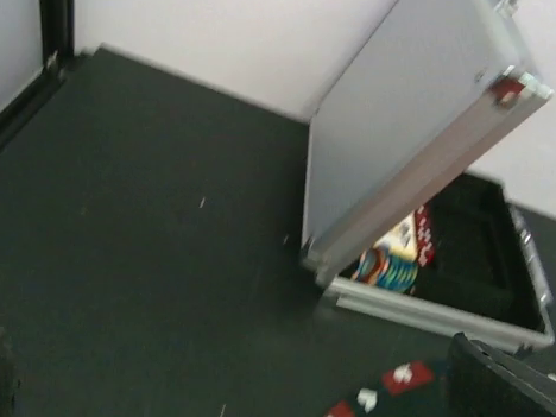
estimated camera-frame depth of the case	11.0 inches
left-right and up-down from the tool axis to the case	Right by 4.9 inches, up by 0.7 inches
